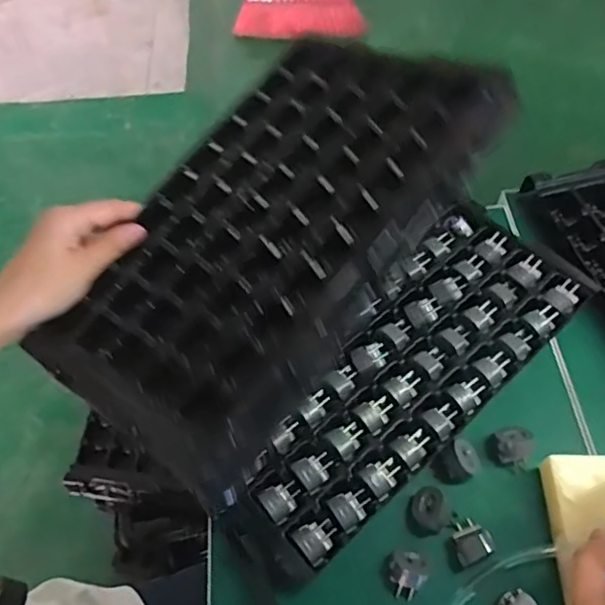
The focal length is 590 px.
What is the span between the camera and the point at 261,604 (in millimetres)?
404

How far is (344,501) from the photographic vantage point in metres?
0.43

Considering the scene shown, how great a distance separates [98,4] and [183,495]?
2268mm

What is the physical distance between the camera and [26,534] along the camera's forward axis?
1.16 metres

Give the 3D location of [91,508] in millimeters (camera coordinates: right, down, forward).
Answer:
(-439, 429, 1215)

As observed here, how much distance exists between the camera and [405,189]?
0.41 meters

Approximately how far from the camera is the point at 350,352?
495 mm

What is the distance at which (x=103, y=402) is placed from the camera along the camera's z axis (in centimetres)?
36.8

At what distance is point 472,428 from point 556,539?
0.322ft

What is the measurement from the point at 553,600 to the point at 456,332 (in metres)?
0.21

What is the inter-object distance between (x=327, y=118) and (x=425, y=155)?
0.09m

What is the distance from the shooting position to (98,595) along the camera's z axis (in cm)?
52.6

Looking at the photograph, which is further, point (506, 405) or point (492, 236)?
point (492, 236)

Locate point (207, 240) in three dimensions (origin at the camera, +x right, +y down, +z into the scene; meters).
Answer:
(-0.069, -0.045, 0.427)

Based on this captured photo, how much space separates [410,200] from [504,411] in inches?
7.81

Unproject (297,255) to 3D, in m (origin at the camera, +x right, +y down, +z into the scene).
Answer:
(-0.003, -0.031, 0.390)

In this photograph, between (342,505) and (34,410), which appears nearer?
(342,505)

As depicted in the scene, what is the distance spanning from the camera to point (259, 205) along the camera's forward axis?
0.43 metres

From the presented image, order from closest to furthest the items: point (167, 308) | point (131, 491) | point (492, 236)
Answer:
point (167, 308), point (492, 236), point (131, 491)

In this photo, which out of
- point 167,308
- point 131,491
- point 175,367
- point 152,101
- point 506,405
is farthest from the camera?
point 152,101

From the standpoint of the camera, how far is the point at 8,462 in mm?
1251
